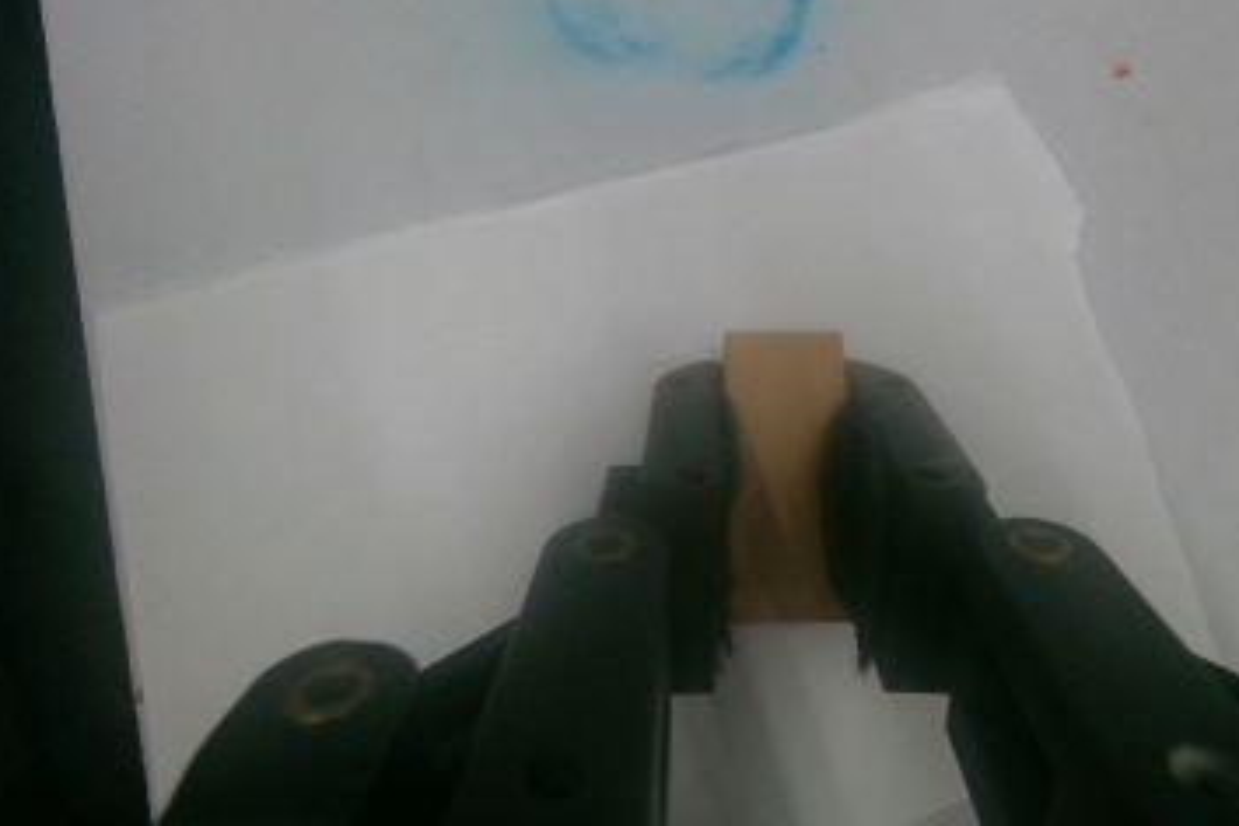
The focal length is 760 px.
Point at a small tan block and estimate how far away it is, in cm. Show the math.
Location: (782, 467)
Edges: (784, 334), (784, 621)
Span in the image = 621 - 334 = 287 px
True span ≈ 3.5 cm
Depth = focal length × true span / span in the image = 760 × 3.5 / 287 = 9.3 cm
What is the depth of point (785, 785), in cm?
10.2
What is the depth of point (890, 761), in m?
0.104
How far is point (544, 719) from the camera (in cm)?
5.3
